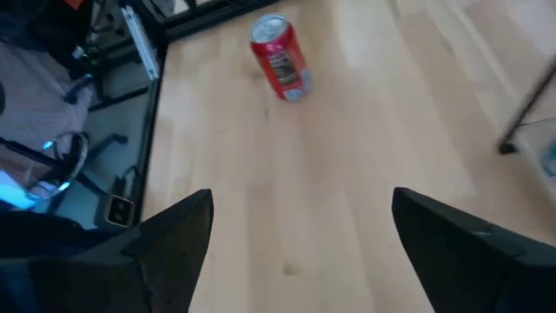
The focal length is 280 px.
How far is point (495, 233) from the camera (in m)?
0.071
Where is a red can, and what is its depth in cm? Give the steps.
Pixel: (280, 56)
Endpoints: (261, 17), (301, 97)
Apparent size = sqrt((301 - 261)^2 + (97 - 17)^2) = 89 px
Real size ≈ 13.1 cm
Distance = focal length * real size / apparent size = 280 * 13.1 / 89 = 41.2 cm
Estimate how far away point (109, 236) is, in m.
0.436
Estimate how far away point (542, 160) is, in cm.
27.1
